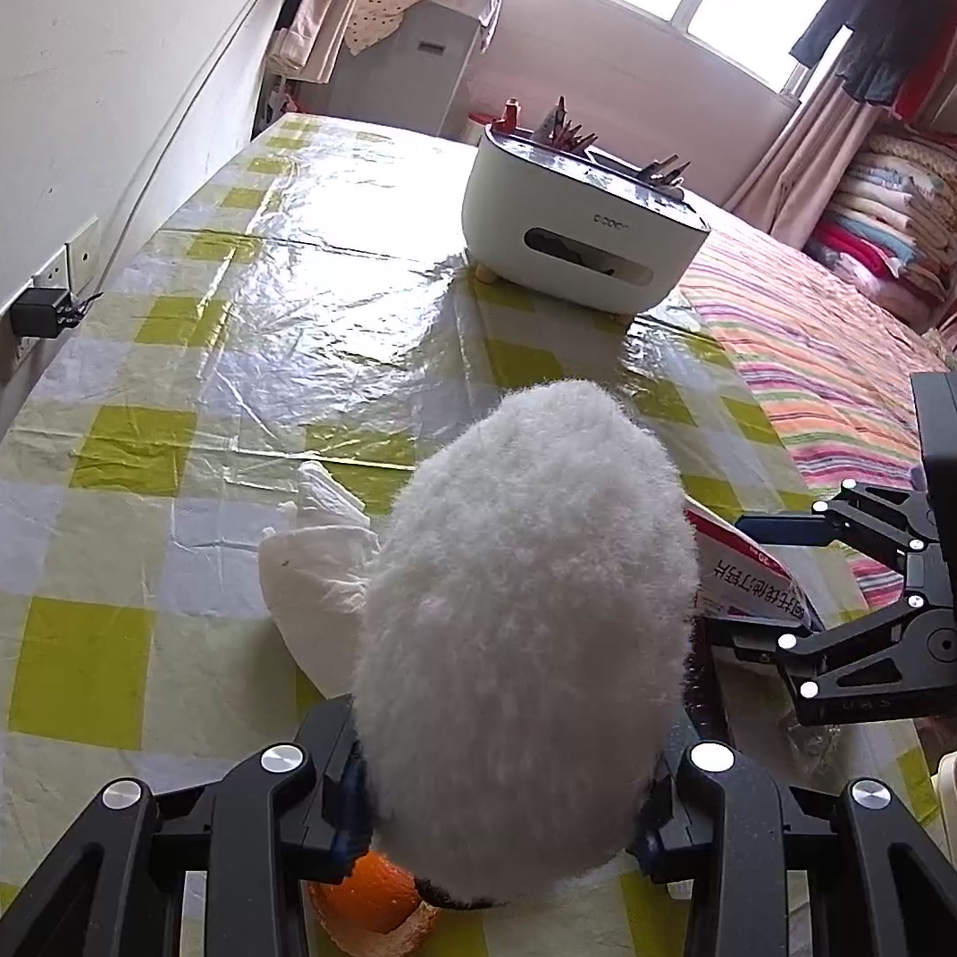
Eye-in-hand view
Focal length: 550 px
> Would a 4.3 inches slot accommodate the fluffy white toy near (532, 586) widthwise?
yes
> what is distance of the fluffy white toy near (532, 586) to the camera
around 0.075 meters
